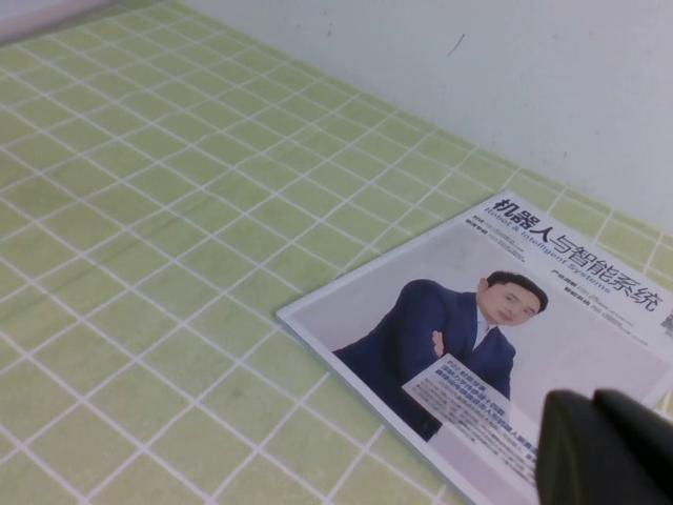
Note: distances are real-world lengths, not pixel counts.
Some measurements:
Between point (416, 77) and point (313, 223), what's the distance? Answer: 240mm
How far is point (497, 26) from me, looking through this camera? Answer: 598mm
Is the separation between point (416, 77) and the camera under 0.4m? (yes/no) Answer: No
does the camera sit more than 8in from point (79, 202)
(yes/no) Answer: Yes
